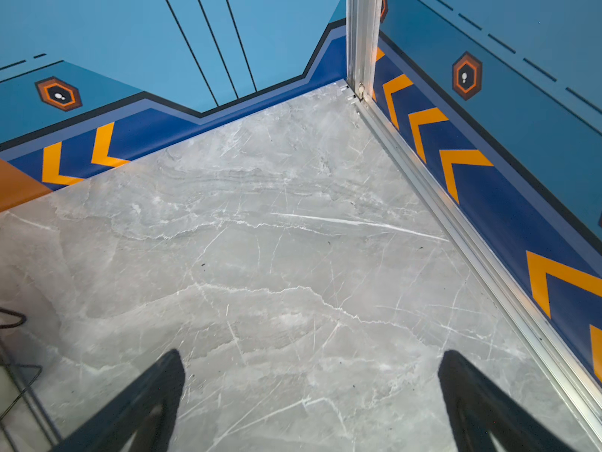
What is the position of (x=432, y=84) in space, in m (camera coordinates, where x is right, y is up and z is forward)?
(0.178, 0.178, 0.327)

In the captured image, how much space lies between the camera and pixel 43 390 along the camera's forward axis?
0.303 m

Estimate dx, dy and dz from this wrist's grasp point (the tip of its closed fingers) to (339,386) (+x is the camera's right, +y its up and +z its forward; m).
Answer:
(0.035, -0.102, 0.161)

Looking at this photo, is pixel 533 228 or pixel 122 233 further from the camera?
pixel 122 233

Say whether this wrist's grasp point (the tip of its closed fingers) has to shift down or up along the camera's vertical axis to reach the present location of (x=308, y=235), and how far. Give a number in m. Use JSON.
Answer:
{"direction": "up", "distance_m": 0.037}

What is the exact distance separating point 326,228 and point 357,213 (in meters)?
0.046

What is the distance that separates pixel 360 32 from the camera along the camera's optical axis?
402 mm

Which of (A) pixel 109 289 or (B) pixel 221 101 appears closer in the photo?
(A) pixel 109 289

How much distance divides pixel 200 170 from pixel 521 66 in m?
0.414

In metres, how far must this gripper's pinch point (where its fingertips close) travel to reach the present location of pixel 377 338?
0.200

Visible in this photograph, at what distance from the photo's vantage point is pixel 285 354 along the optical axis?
0.909 feet

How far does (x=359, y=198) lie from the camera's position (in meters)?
0.346

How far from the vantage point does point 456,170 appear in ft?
1.124

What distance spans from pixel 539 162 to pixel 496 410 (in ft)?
0.869

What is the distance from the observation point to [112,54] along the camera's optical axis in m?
0.351

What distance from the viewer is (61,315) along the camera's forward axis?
340 mm

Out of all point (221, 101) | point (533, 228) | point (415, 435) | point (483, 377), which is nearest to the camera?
point (483, 377)

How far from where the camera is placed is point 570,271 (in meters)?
0.241

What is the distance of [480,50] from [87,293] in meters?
0.535

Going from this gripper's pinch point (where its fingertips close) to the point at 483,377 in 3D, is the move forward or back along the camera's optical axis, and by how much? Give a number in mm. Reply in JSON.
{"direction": "back", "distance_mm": 19}

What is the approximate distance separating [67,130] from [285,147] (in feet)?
1.087

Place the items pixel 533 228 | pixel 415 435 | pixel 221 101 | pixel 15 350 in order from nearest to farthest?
pixel 415 435 → pixel 533 228 → pixel 15 350 → pixel 221 101

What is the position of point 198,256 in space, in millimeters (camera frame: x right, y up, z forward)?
(-135, -37, 346)

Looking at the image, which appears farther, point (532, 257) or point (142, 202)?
point (142, 202)

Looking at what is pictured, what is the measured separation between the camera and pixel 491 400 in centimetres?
6.9

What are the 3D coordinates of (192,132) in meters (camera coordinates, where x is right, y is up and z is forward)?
(-0.199, 0.161, 0.475)
